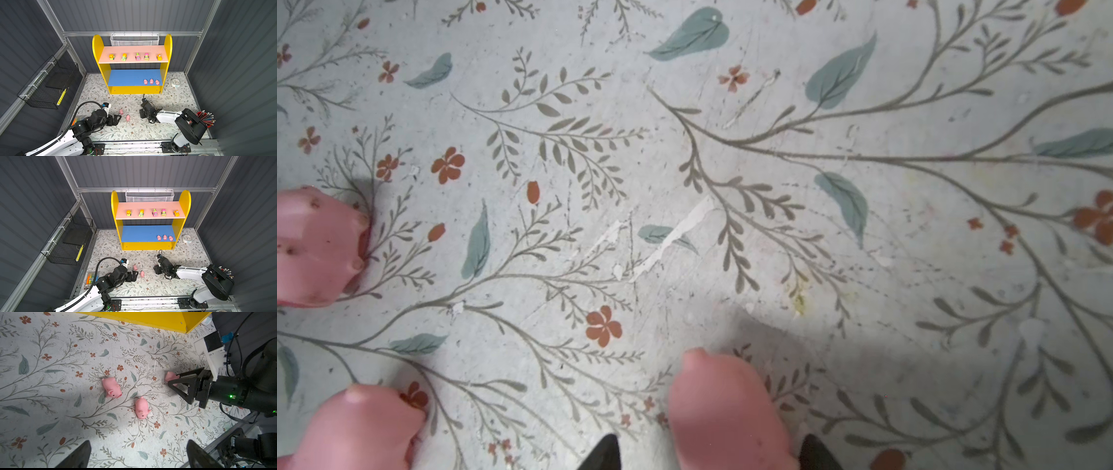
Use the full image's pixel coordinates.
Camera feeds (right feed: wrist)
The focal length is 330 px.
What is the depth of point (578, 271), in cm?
12.8
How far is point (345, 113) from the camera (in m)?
0.169
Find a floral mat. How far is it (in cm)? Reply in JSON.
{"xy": [867, 181], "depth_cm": 11.2}
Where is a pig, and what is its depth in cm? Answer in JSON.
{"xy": [730, 437], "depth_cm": 8.6}
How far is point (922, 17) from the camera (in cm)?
11.7
